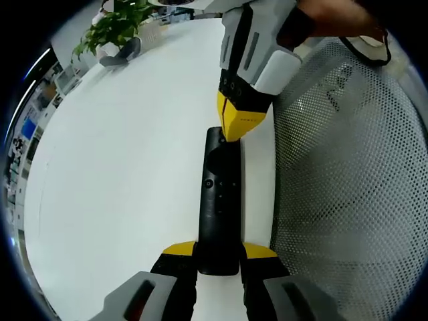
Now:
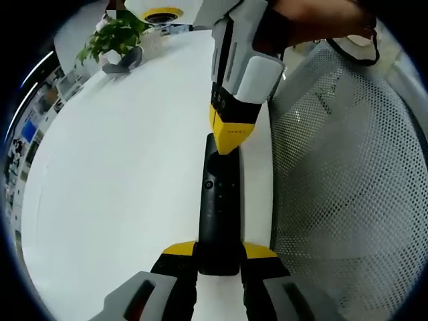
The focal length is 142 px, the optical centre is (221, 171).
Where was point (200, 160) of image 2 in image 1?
[200, 156]
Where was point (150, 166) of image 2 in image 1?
[148, 162]
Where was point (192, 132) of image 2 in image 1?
[192, 125]
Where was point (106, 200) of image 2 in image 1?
[105, 198]
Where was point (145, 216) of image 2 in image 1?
[144, 214]
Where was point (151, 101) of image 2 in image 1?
[149, 92]
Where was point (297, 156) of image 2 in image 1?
[301, 152]
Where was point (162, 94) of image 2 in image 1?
[160, 85]
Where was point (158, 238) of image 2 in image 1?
[158, 237]
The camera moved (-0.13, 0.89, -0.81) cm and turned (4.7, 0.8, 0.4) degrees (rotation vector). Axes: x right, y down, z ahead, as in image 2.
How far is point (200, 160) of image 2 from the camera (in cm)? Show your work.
Match in image 1: (200, 156)
Lens distortion: small
With the camera's turn undone = (200, 156) rotated by (-4.7, -0.8, -0.4) degrees = (198, 168)
Disparity in y = 168 - 160 = 8 px, too small to triangulate
Depth by eye ≈ 16.6 cm
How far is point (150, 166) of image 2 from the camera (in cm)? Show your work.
Match in image 1: (148, 162)
Lens distortion: too large to triangulate
Depth by eye ≈ 16.4 cm
